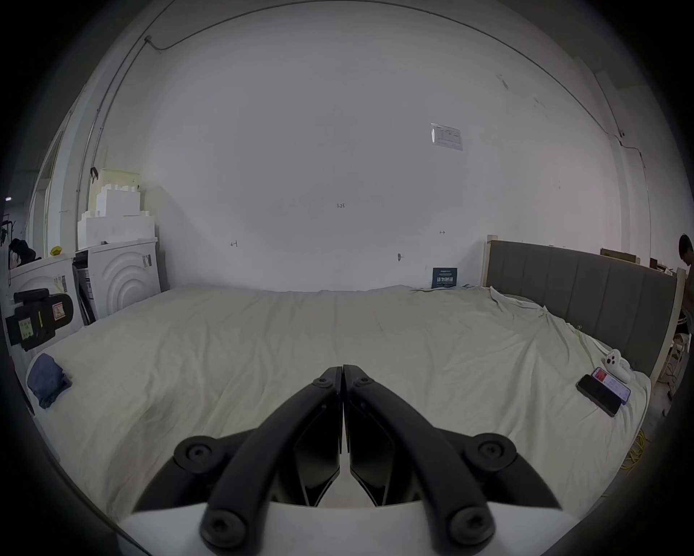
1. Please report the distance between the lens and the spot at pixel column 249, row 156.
From the lens, the spot at pixel column 249, row 156 is about 100.3 cm away.
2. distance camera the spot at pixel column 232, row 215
In this image, the depth of the spot at pixel column 232, row 215 is roughly 107.0 cm.
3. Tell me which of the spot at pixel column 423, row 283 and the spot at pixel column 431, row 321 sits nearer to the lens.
Between the spot at pixel column 423, row 283 and the spot at pixel column 431, row 321, the one closer to the camera is the spot at pixel column 431, row 321.
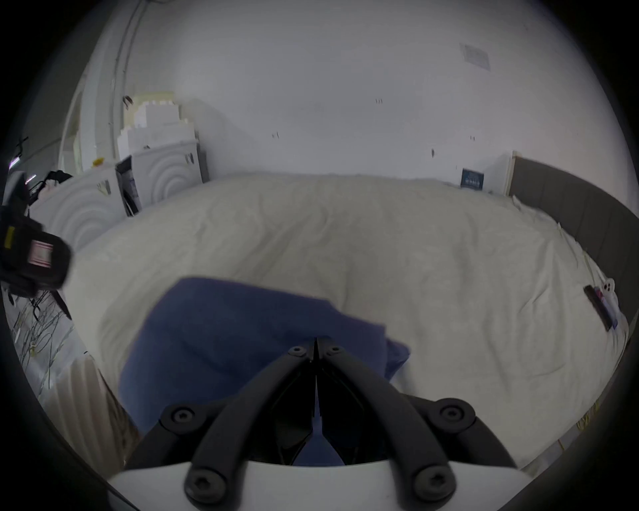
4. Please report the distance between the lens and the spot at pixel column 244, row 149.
From the lens, the spot at pixel column 244, row 149 is about 112.0 cm away.
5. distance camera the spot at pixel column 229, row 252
In this image, the depth of the spot at pixel column 229, row 252 is roughly 29.9 cm.
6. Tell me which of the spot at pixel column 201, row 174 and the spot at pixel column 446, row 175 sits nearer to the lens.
Between the spot at pixel column 201, row 174 and the spot at pixel column 446, row 175, the one closer to the camera is the spot at pixel column 446, row 175.
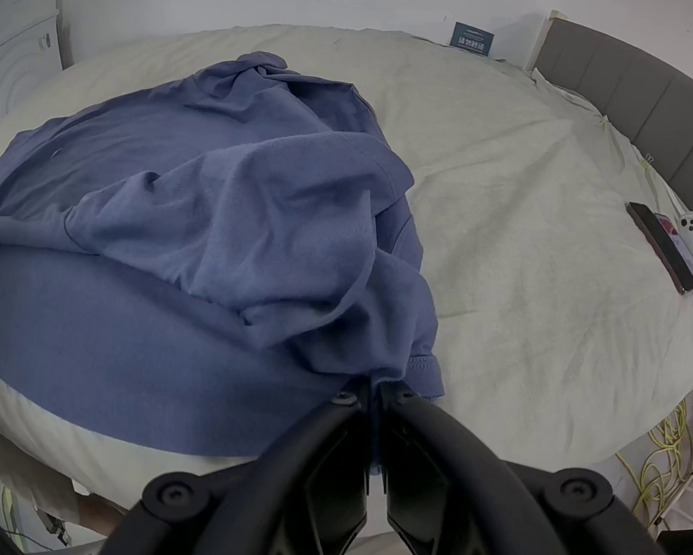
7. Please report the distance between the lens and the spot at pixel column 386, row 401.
From the lens, the spot at pixel column 386, row 401 is about 8.4 cm away.
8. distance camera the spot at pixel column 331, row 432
In this image, the depth of the spot at pixel column 331, row 432 is roughly 7.2 cm.
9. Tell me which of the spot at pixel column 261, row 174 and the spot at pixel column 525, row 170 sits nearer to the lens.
Between the spot at pixel column 261, row 174 and the spot at pixel column 525, row 170, the one closer to the camera is the spot at pixel column 261, row 174.
